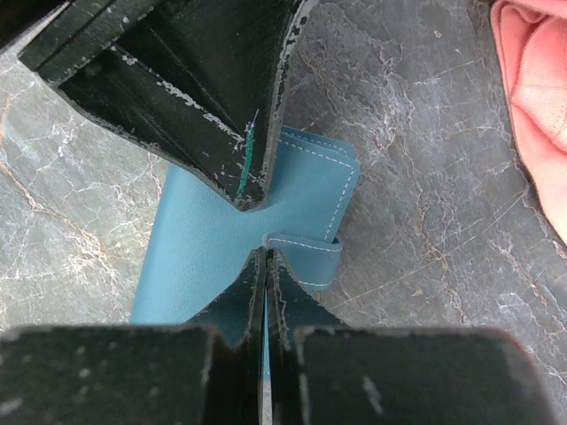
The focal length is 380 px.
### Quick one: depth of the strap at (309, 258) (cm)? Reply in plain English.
The strap at (309, 258) lies at roughly 16.1 centimeters from the camera.

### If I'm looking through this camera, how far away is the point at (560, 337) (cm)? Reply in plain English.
From where the picture was taken, the point at (560, 337) is about 20.9 centimeters away.

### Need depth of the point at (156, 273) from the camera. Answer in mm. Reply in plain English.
Measured from the camera, the point at (156, 273) is 160 millimeters away.

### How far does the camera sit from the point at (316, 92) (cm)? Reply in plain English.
The point at (316, 92) is at a depth of 16.9 centimeters.

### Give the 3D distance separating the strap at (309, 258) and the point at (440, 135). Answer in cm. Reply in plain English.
distance from the strap at (309, 258) to the point at (440, 135) is roughly 8.4 centimeters

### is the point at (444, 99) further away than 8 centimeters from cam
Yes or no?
yes

